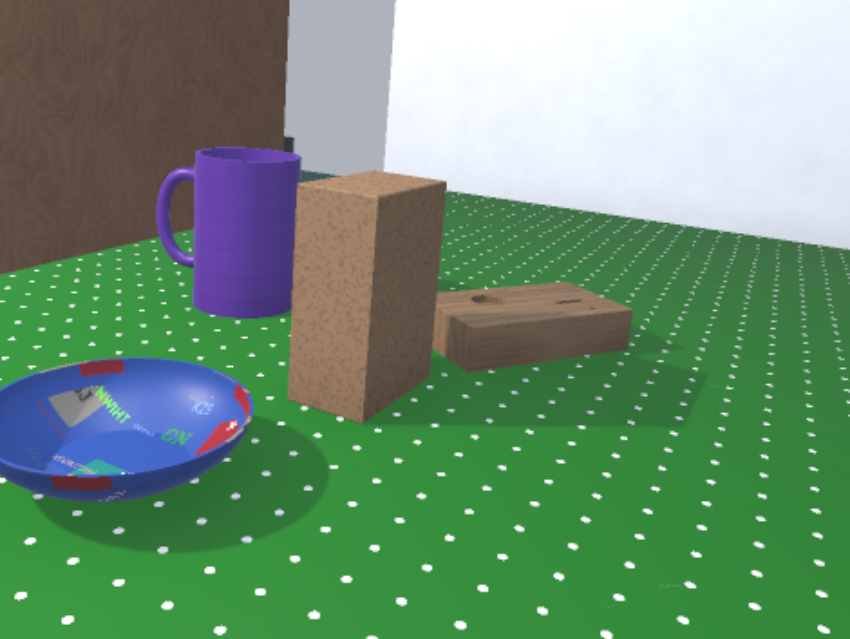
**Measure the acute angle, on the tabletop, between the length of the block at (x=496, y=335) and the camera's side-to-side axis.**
30°

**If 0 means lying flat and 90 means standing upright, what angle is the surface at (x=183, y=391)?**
46°

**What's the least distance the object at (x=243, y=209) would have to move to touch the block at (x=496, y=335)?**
0.099 m

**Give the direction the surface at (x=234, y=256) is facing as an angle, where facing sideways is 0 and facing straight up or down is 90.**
0°

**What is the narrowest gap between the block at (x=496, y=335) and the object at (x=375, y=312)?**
0.029 m

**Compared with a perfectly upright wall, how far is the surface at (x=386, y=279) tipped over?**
0°

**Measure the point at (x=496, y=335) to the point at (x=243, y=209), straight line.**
0.195 m

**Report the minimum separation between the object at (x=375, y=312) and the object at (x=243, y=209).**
0.099 m

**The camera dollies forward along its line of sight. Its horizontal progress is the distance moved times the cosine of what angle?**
18°

